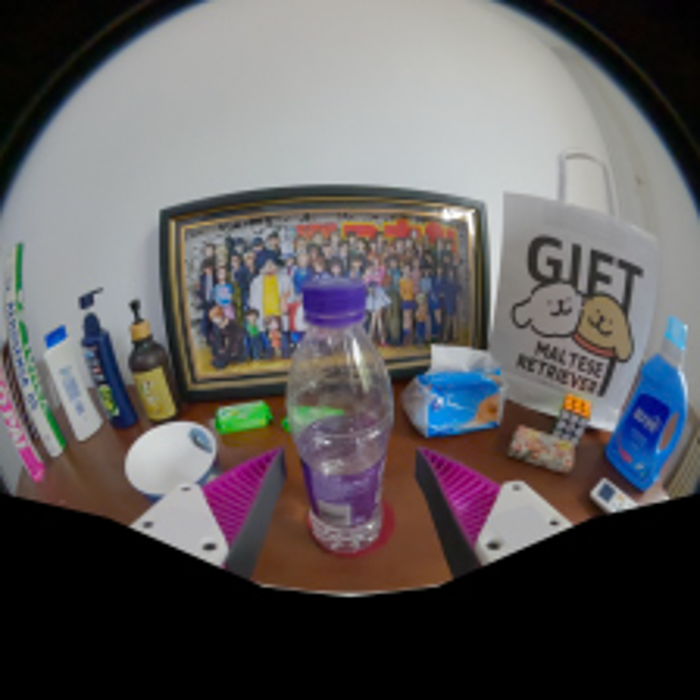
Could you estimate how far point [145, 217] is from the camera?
365 mm

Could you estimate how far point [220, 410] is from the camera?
374 mm

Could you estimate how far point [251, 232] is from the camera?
397 mm

